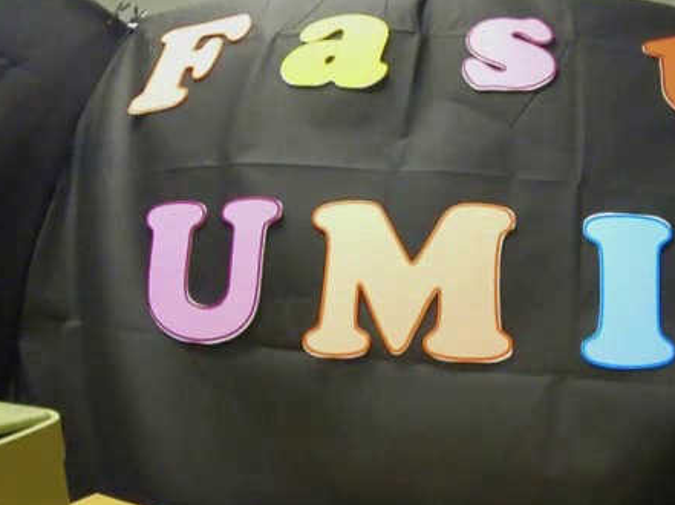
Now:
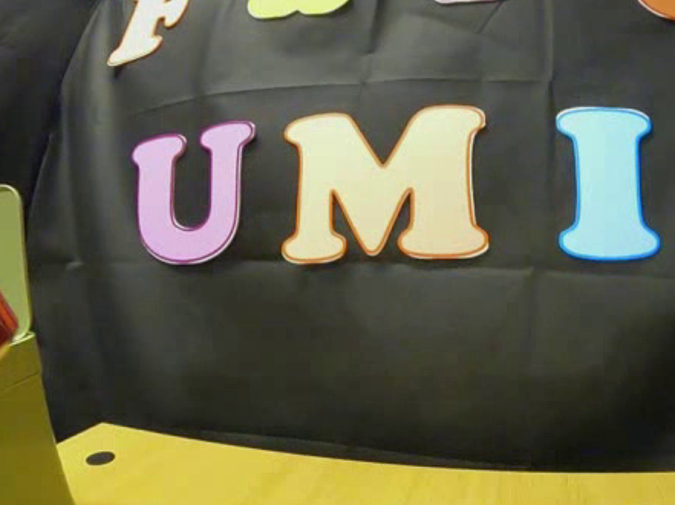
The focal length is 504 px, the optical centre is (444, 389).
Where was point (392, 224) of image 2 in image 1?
[418, 324]
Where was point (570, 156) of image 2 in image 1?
[595, 263]
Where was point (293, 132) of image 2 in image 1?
[321, 216]
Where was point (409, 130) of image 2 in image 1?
[439, 227]
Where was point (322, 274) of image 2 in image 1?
[343, 369]
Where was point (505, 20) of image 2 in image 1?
[538, 114]
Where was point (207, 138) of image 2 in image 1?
[230, 211]
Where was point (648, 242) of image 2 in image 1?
[664, 351]
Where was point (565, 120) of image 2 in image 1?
[592, 225]
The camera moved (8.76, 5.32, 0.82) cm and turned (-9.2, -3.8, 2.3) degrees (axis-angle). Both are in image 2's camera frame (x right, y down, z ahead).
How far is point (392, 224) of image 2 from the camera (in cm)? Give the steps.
Match in image 1: (418, 324)
Lens distortion: too large to triangulate
Depth ≈ 78.4 cm
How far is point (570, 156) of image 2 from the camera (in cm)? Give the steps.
Match in image 1: (595, 263)
Lens distortion: too large to triangulate
Depth ≈ 72.3 cm
